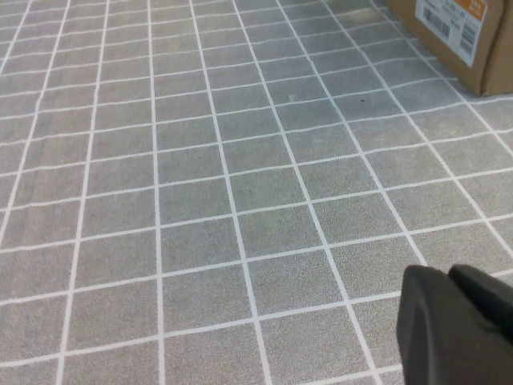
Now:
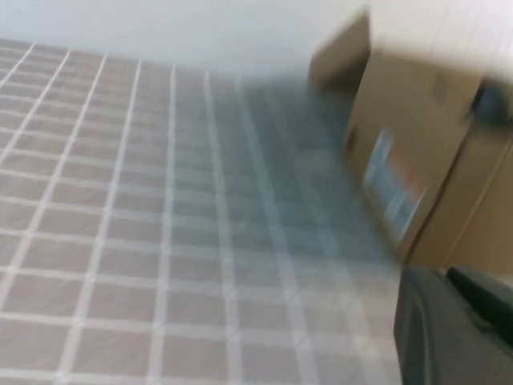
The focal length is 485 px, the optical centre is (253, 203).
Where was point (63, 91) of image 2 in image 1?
[83, 12]
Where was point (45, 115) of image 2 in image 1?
[72, 42]
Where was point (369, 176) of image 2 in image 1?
[423, 6]
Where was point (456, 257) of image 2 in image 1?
out of view
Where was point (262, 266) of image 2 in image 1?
[322, 135]
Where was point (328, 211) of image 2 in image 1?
[383, 59]
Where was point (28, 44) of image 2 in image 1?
out of view
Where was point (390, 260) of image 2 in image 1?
[463, 92]
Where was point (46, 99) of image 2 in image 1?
[68, 26]
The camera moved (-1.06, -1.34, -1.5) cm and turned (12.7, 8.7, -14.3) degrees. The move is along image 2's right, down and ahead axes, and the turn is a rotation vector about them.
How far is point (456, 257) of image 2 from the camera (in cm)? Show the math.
In image 1: out of view, so can't triangulate
Depth ≈ 41.6 cm
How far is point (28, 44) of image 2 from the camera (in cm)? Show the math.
In image 1: out of view, so can't triangulate
Depth ≈ 70.2 cm
